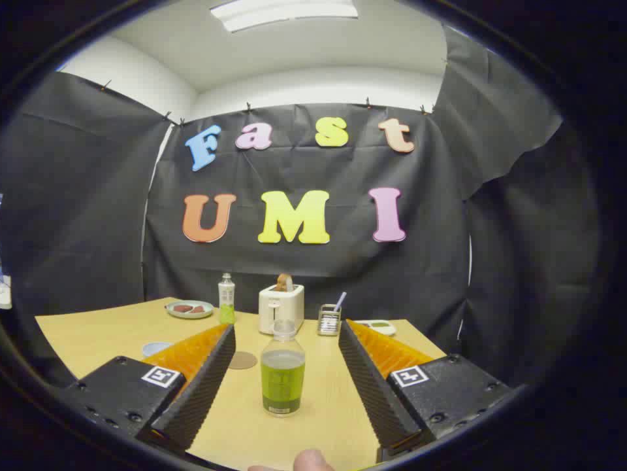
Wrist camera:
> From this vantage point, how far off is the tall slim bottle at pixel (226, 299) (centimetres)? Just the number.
65.0
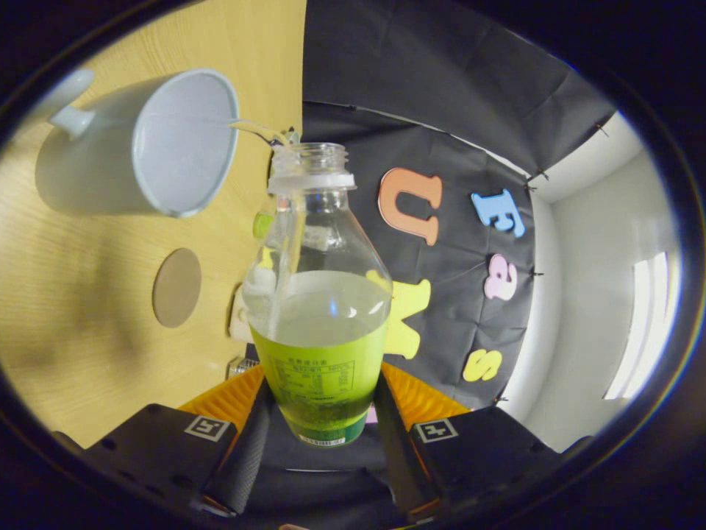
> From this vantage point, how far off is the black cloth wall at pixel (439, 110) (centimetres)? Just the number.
78.7
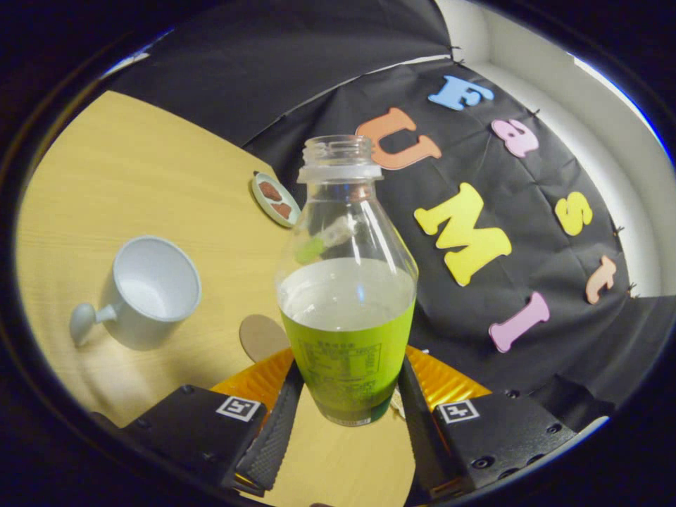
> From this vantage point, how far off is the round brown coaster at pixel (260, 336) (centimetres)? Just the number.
31.1
